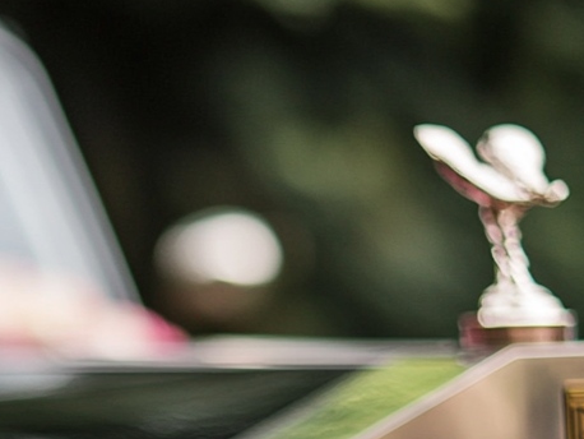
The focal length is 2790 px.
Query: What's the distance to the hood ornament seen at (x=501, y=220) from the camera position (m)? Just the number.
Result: 1.754
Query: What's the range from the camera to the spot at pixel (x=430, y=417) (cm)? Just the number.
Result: 162.2
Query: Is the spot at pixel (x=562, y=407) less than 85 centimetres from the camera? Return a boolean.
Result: False
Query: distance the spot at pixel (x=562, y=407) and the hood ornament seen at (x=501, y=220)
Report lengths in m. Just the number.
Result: 0.154
